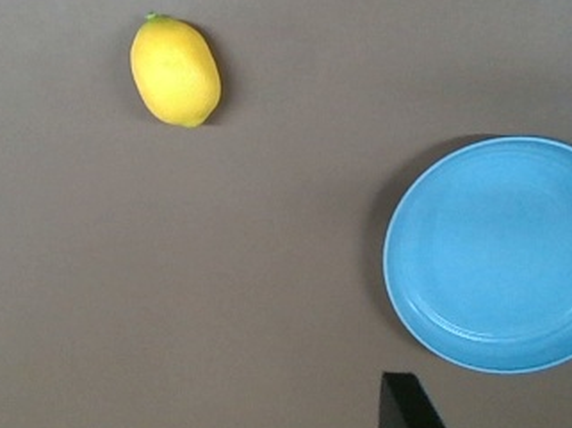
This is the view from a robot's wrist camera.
Looking at this frame, should the TCP go left to align with the lemon? (yes/no)
=> Yes.
What is the projected distance from the fingertips to the lemon along the approach direction? Use a full sentence.
=> The approach depth from the fingertips to the lemon is about 36.1 centimetres.
